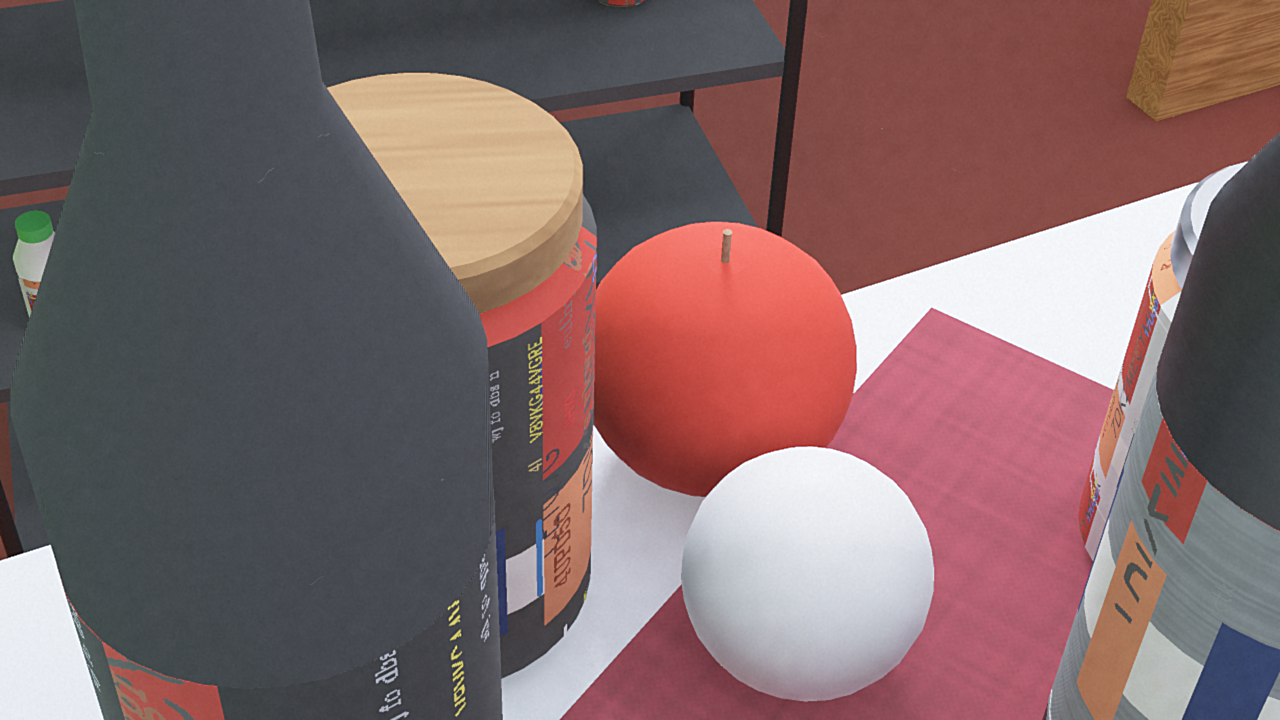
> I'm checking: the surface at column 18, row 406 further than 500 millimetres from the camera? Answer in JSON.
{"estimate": false}
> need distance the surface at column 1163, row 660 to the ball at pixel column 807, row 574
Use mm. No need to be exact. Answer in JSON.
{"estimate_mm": 96}
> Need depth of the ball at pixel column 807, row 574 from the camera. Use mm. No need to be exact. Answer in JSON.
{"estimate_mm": 417}
